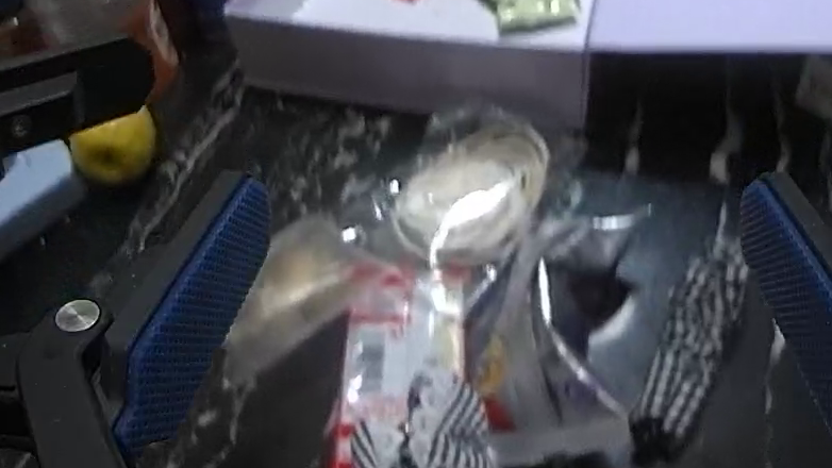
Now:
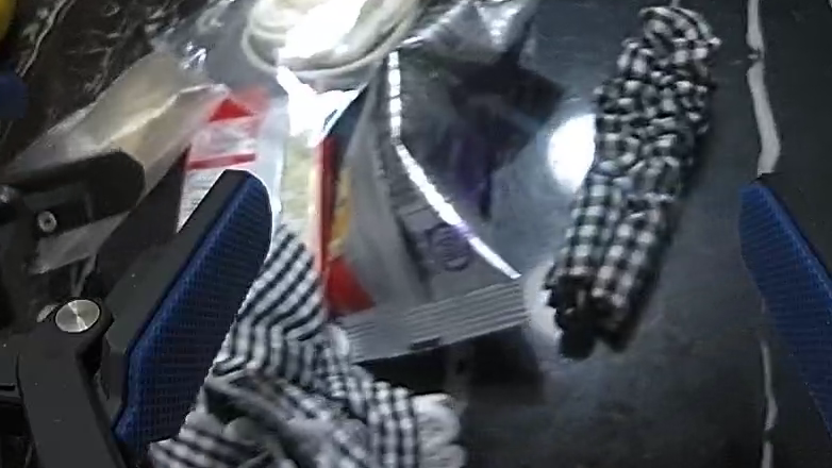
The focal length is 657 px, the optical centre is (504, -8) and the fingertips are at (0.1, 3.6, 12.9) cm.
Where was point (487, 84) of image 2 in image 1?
[593, 283]
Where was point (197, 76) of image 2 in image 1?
[359, 250]
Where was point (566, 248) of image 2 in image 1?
[646, 396]
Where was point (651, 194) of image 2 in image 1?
[703, 363]
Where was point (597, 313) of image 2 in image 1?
[664, 439]
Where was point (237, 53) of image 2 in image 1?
[393, 236]
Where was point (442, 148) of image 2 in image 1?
[566, 326]
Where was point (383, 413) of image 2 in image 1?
out of view
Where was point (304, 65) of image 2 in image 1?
[452, 254]
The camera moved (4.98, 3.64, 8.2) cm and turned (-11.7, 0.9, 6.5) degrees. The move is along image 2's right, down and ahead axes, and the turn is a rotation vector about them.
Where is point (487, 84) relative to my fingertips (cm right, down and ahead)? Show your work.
Same point in image 1: (593, 283)
Lens distortion: too large to triangulate
Estimated depth ≈ 19.7 cm
Right of the camera = (x - centre x) · depth / focal length = (487 - 504) · 19.7 / 657 = -0.5 cm
Down from the camera = (y - centre y) · depth / focal length = (84 - (-8)) · 19.7 / 657 = 2.8 cm
Offset = (right, down, depth) - fingertips = (-0.5, 2.8, 19.7) - (0.1, 3.6, 12.9) = (-0.6, -0.8, 6.8) cm
If I closed now, would that point be between the fingertips? no
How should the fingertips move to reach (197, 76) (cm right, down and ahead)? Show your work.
Same point in image 1: (359, 250)
Lens distortion: too large to triangulate
Estimated depth ≈ 21.5 cm
Right of the camera ≈ -11.0 cm
Down from the camera ≈ 3.0 cm
Offset = (right, down, depth) - fingertips = (-11.0, 3.0, 21.5) - (0.1, 3.6, 12.9) = (-11.1, -0.6, 8.6) cm
If I closed now, would that point be between the fingertips? no
